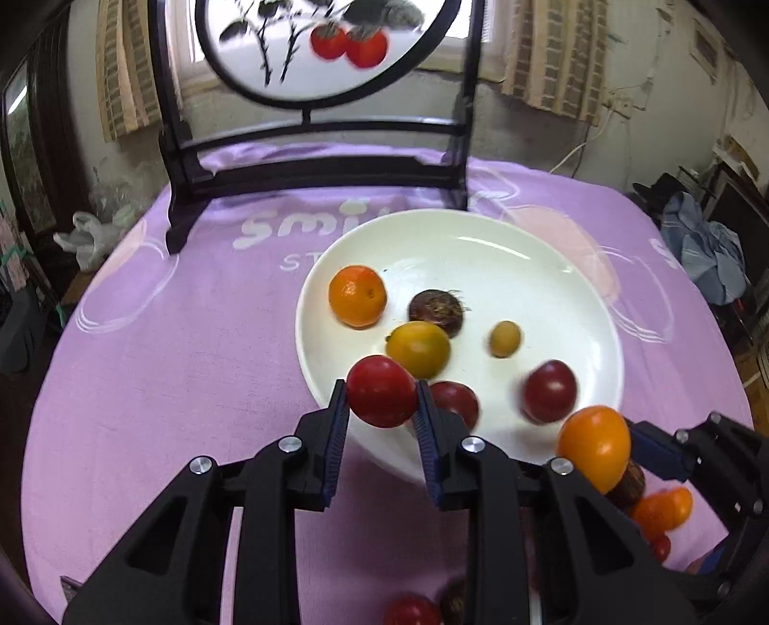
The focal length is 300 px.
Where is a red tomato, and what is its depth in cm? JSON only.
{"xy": [381, 391], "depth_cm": 10.4}
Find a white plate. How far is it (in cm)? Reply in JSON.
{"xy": [550, 254], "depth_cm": 25.3}
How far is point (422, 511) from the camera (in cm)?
14.6
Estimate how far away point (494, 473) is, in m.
0.064
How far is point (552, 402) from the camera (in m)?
0.154
